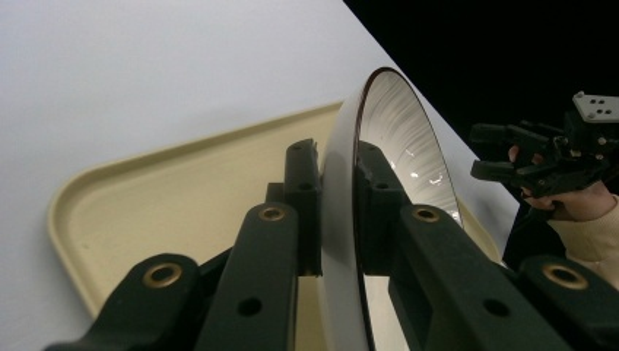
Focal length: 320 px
Compare the spot at 116,69 with the spot at 285,211: which one is closer to the camera? Return JSON.
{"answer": "spot at 285,211"}
The tray near 181,198 is how far from the camera in mm? Return JSON.
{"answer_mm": 214}
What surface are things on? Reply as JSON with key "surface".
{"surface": "white tabletop"}
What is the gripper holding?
a white bowl with a dark rim
Roughly how far is the spot at 285,211 from the spot at 37,101 in the actual scene in mm? Return JSON.
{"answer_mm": 211}
How much farther from the viewer is the spot at 140,69 than the spot at 37,101 in mm? Return JSON.
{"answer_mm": 60}
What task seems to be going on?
moving dishware at a tray
